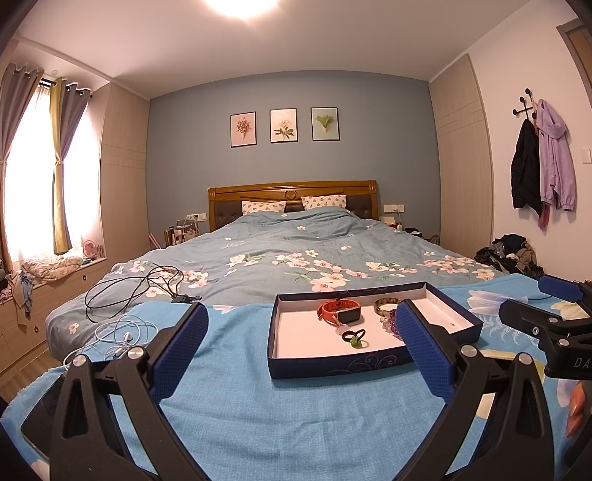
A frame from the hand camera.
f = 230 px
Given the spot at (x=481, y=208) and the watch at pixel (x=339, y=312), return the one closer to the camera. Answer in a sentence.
Of the spot at (x=481, y=208) and the watch at pixel (x=339, y=312), the shallower in depth is the watch at pixel (x=339, y=312).
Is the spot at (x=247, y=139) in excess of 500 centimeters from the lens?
Nope
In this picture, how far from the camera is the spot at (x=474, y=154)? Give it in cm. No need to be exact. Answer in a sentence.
The spot at (x=474, y=154) has a depth from the camera of 164 centimeters.
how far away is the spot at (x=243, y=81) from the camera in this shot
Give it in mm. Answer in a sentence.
The spot at (x=243, y=81) sits 2225 millimeters from the camera.
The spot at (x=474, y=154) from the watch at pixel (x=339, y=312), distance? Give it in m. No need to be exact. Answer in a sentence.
The straight-line distance between the spot at (x=474, y=154) and the watch at pixel (x=339, y=312) is 2.29 meters.
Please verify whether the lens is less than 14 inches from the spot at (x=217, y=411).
Yep
